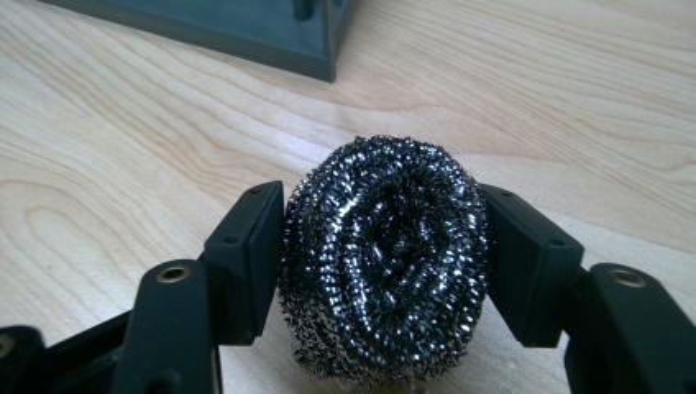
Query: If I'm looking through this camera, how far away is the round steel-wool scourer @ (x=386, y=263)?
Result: 81 mm
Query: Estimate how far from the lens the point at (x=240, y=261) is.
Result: 70 mm
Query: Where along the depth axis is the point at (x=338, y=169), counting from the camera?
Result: 86 mm
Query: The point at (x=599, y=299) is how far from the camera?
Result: 62 mm
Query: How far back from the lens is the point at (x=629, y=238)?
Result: 128 mm
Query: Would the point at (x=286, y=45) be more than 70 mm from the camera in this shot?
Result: yes
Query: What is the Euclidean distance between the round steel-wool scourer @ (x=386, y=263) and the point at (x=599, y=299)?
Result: 40 mm
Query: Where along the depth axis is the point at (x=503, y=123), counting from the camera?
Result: 150 mm
